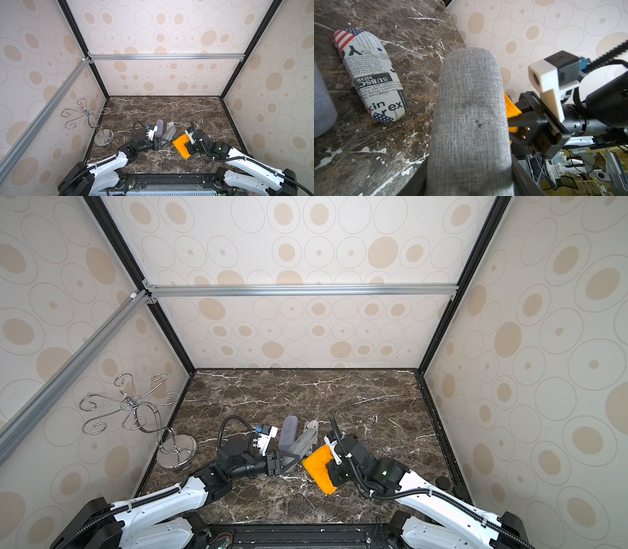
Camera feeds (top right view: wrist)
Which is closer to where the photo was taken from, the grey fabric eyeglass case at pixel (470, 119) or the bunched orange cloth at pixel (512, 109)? grey fabric eyeglass case
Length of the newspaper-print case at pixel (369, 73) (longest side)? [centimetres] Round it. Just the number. 16
